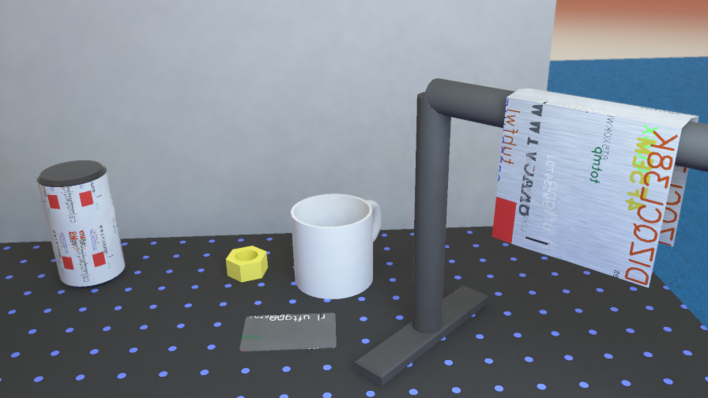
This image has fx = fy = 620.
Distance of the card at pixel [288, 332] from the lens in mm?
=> 575 mm.
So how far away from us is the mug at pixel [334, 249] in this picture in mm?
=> 604 mm.
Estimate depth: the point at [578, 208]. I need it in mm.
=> 405 mm.
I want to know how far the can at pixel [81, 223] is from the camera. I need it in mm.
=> 622 mm.
